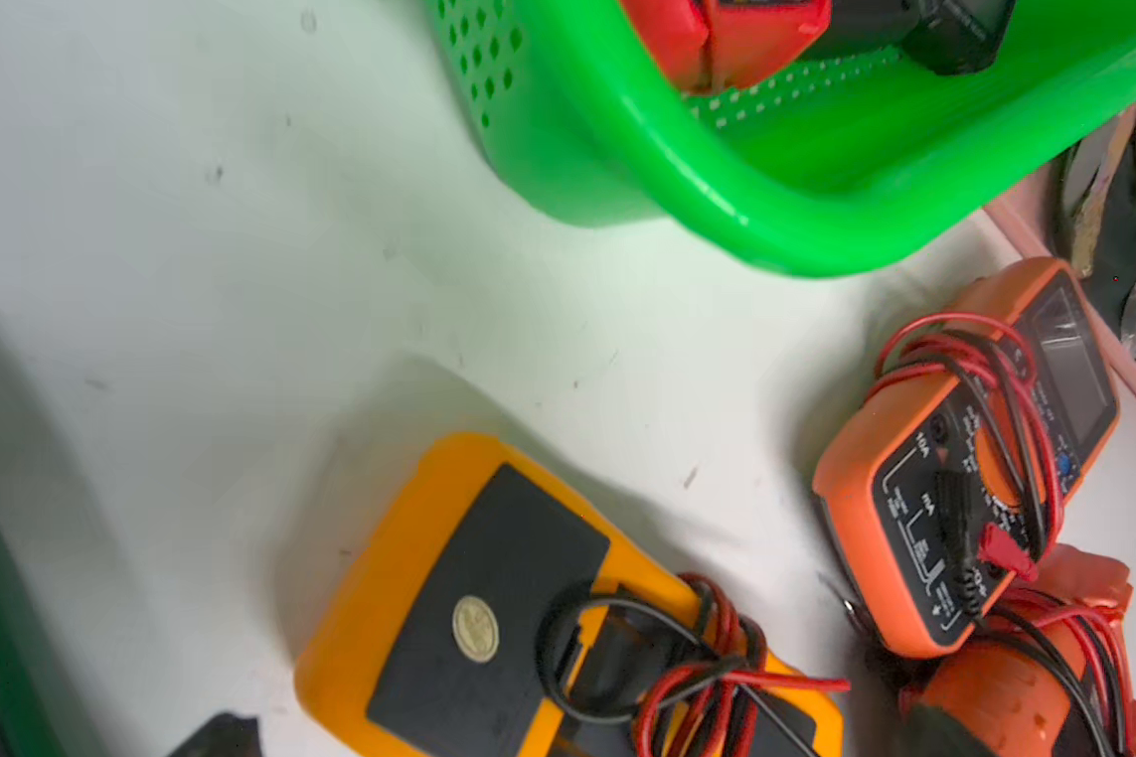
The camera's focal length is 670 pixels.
Query: Sliding the red-and-black multimeter @ (947, 478) straight sideways in the image until it meets the yellow multimeter @ (490, 552), which direction would it travel: right or left? Answer in JSON.
Result: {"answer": "left"}
Query: Suppose the yellow multimeter @ (490, 552) and the red-and-black multimeter @ (947, 478) were shifted, keeping their distances from the camera, so it looked straight through both. Which would be at the back, the yellow multimeter @ (490, 552) or the red-and-black multimeter @ (947, 478)? Answer in JSON.
Result: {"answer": "the red-and-black multimeter"}
Query: Sweeping across the picture rightward, which of the red-and-black multimeter @ (947, 478) or the yellow multimeter @ (490, 552) gets touched first? Answer in JSON.
Result: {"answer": "the yellow multimeter"}
Query: At a constant speed, which of the yellow multimeter @ (490, 552) or the red-and-black multimeter @ (947, 478) would the camera reach later if heading straight for it? Answer in JSON.
Result: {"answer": "the red-and-black multimeter"}
